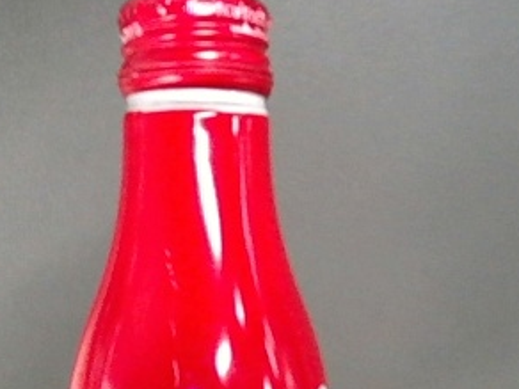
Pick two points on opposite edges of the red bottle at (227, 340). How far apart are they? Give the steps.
Actual size ≈ 4.2 cm
Edge pixels: (84, 340), (315, 340)
Apparent size = 315 − 84 = 231 px
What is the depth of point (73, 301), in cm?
37.6
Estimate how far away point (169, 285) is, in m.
0.12
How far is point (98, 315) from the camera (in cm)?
12.4
